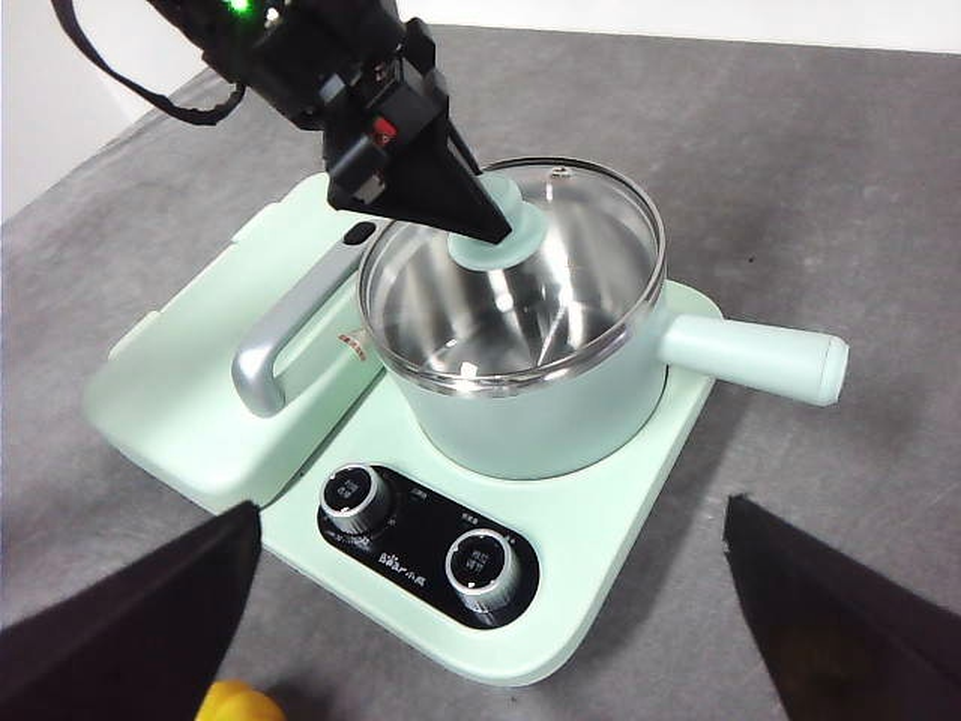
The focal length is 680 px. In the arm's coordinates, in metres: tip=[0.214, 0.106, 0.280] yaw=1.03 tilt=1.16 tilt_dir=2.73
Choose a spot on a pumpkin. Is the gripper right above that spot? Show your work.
Pumpkin: at (239, 700)
Spot straight below the gripper: below the image
Error right in the image ≈ -0.183 m
Error up in the image ≈ 0.045 m
Image right, in the arm's axes = (cos(yaw), sin(yaw)) = (cos(1.03), sin(1.03)) = (0.515, 0.857)
Image up, in the arm's axes = (-sin(yaw), cos(yaw)) = (-0.857, 0.515)
Move = error right × image right + error up × image up = -0.183 × (0.515, 0.857) + 0.045 × (-0.857, 0.515) = (-0.133, -0.134) m
New position = tip + move = (0.214, 0.106) + (-0.133, -0.134) = (0.081, -0.028) m
Distance to move = √((-0.133)² + (-0.134)²) = 0.189 m
Lined up (within 0.02 m)? 0.189 ≥ 0.02, so no
